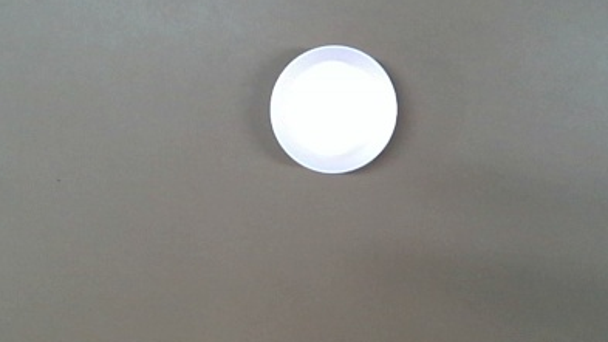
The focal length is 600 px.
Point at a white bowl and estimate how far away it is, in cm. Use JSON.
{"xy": [333, 109], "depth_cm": 60.1}
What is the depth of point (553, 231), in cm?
62.0
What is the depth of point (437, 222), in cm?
62.4
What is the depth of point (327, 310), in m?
0.65
